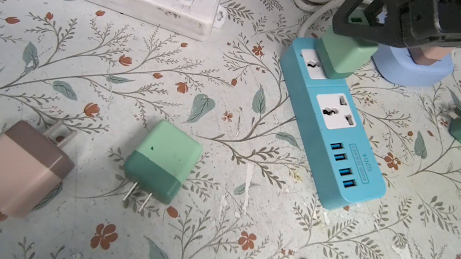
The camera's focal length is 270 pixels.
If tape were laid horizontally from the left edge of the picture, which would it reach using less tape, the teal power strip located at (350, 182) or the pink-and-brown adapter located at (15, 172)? the pink-and-brown adapter
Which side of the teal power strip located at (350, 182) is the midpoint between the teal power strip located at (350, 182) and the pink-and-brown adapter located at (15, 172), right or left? left
